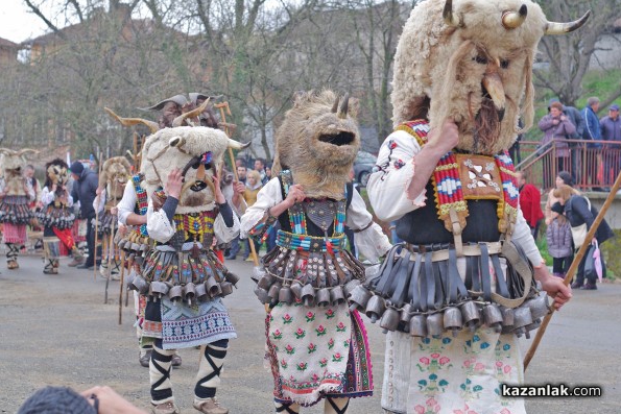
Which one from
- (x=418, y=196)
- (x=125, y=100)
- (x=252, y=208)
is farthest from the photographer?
(x=125, y=100)

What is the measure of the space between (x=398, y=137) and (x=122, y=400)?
2503 mm

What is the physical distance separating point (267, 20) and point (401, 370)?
17843 mm

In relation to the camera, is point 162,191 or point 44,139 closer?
point 162,191

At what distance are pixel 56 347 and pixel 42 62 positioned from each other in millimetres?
16999

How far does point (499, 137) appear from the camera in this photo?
467 centimetres

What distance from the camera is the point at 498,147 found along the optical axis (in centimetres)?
469

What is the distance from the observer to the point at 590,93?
33.3 metres

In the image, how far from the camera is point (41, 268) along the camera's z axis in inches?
747

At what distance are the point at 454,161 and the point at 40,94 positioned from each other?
22078mm

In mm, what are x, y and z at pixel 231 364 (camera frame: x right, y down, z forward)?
(-689, 1368, 8672)

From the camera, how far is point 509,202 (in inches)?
185

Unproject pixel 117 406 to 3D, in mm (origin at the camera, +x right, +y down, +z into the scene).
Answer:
(-463, 478, 2395)

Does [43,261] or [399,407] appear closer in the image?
[399,407]

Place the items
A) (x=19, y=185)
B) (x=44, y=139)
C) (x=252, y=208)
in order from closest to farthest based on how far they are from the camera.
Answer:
(x=252, y=208), (x=19, y=185), (x=44, y=139)

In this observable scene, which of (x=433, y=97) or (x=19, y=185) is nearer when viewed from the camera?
(x=433, y=97)

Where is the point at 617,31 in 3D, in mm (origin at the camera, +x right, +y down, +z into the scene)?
(10570, -6040, 34404)

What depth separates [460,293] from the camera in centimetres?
441

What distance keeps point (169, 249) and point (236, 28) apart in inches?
593

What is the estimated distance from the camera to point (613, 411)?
6.99 metres

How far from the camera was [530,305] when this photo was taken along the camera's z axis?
4.51 m

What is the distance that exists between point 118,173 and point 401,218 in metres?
11.4

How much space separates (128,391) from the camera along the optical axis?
7551 millimetres
